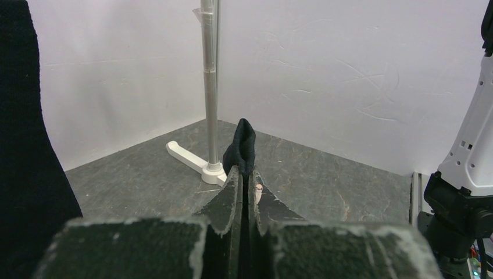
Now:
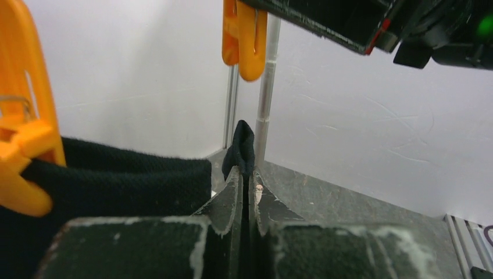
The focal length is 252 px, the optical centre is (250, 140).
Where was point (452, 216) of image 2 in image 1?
[419, 173]
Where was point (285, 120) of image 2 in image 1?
[261, 87]
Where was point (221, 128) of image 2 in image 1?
[204, 98]
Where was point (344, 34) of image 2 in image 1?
moved
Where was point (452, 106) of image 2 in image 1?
[415, 62]
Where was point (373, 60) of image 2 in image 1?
[341, 21]
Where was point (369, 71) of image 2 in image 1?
[336, 32]
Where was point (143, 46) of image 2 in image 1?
[111, 13]
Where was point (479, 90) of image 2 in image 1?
[440, 44]
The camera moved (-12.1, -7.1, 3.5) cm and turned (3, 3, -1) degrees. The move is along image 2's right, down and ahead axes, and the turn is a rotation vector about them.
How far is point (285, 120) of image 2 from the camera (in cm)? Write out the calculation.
In image 1: (261, 87)
Lens distortion: small
With the camera's turn undone = (261, 87) rotated by (-3, -3, 1) degrees = (249, 101)
Shift in x = 249 - 285 = -36 px
Pixels from centre = 249 - 250 = -1 px
Depth = (focal length × move right - pixels from centre × move ahead) / shift = (252 × (-12.1) - (-1) × 3.5) / (-36) = (-3049.2 - (-3.5)) / (-36) = -3045.7 / (-36) = 84.6 cm
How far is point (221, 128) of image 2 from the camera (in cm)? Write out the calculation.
In image 1: (204, 98)
Lens distortion: small
With the camera's turn undone = (204, 98) rotated by (-3, -3, 1) degrees = (191, 110)
Shift in x = 191 - 221 = -30 px
Pixels from centre = 191 - 250 = -59 px
Depth = (focal length × move right - pixels from centre × move ahead) / shift = (252 × (-12.1) - (-59) × 3.5) / (-30) = (-3049.2 - (-206.5)) / (-30) = -2842.7 / (-30) = 94.8 cm
